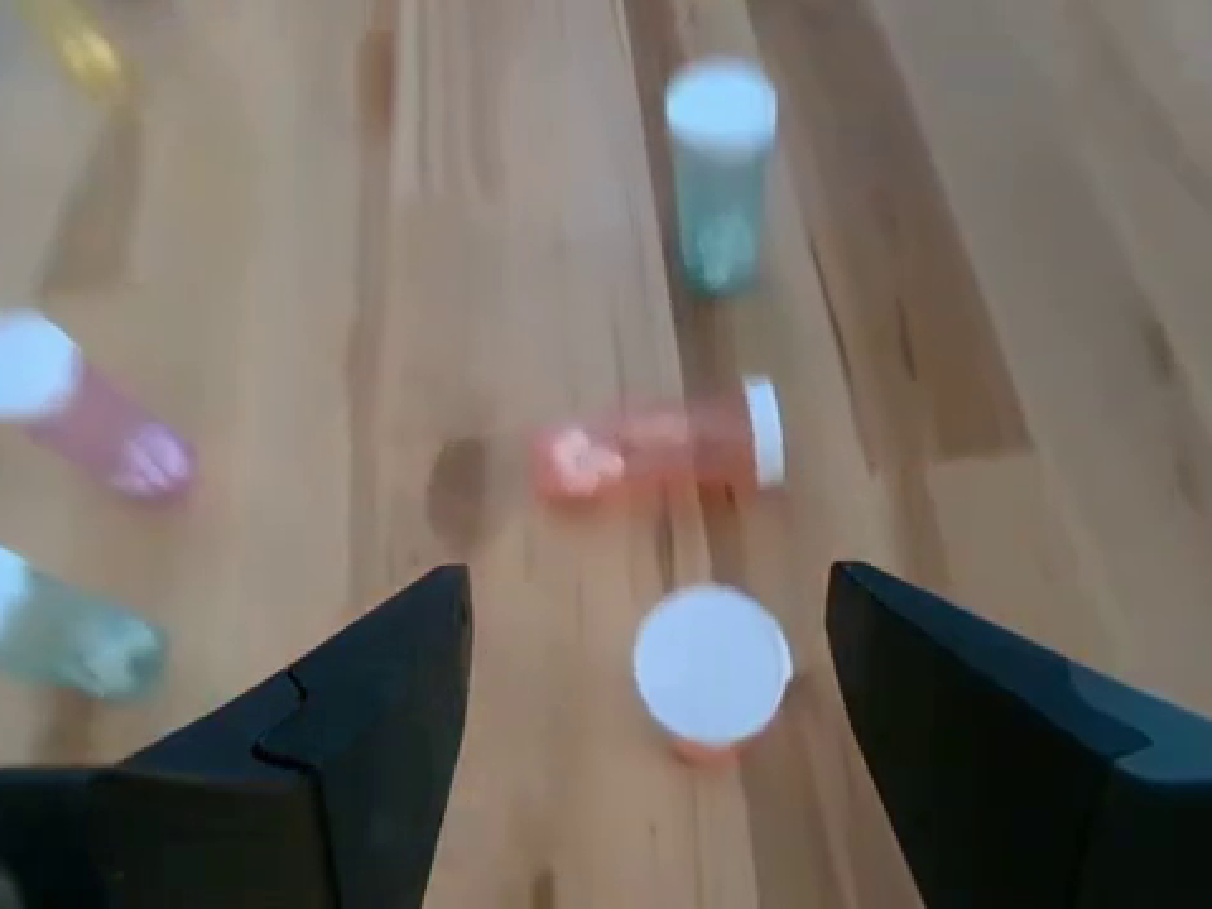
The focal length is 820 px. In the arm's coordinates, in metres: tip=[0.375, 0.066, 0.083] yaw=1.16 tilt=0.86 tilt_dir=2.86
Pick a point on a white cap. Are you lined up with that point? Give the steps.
White cap: pixel (713, 670)
Where the gripper would land if lowered vertically: (676, 662)
Gap right in the picture ≈ 0.006 m
Gap up in the picture ≈ -0.002 m
Picture right, in the arm's axes = (cos(yaw), sin(yaw)) = (cos(1.16), sin(1.16)) = (0.399, 0.917)
Picture up, in the arm's axes = (-sin(yaw), cos(yaw)) = (-0.917, 0.399)
Move = gap right · picture right + gap up · picture up = 0.006 · (0.399, 0.917) + (-0.002) · (-0.917, 0.399) = (0.004, 0.005) m
Target = tip + move = (0.375, 0.066) + (0.004, 0.005) = (0.379, 0.071) m
Length of the move = √(0.004² + 0.005²) = 0.006 m
Lined up (within 0.02 m)? 0.006 < 0.02, so yes
